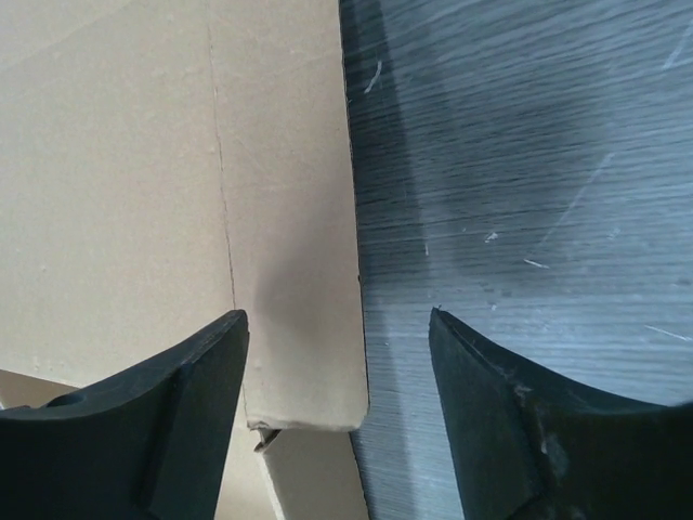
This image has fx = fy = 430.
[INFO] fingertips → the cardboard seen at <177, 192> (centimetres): 8.8
